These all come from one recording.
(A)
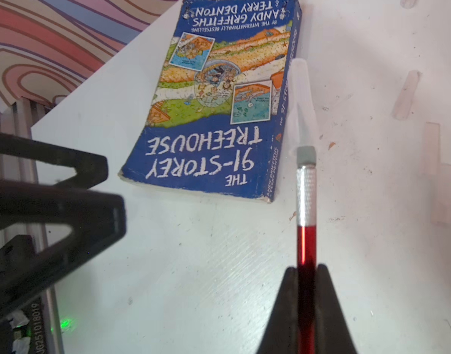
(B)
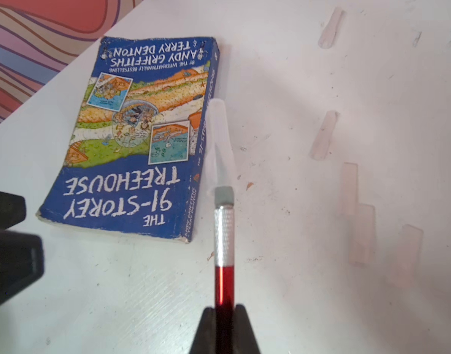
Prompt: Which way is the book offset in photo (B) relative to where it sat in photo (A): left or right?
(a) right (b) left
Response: b

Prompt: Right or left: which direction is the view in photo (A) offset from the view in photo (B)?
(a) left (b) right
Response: a

